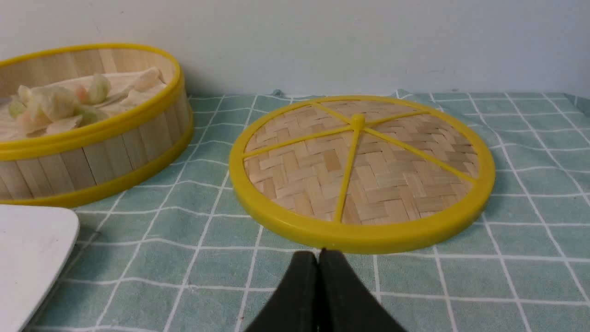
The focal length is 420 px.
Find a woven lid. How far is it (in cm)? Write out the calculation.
Pixel: (369, 184)
Edges: (230, 175), (494, 175)
Apparent size = 494 - 230 = 264 px
Physical size ≈ 23.9 cm
Distance from the camera = focal length · physical size / apparent size = 420 · 23.9 / 264 = 38.0 cm
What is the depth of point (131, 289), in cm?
30.2
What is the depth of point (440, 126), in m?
0.444
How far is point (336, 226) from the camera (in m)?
0.326
